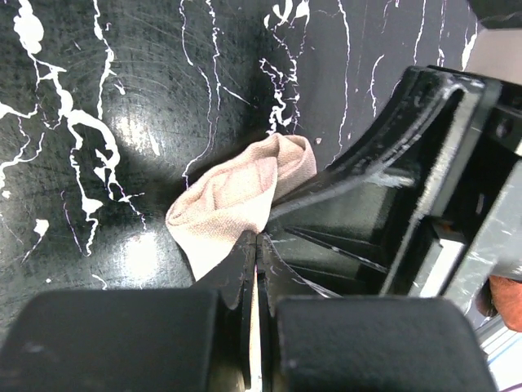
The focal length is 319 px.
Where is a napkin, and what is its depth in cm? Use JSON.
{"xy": [237, 198], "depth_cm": 14.9}
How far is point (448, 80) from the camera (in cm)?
9.8
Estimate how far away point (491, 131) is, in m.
0.098
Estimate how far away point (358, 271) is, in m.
0.145
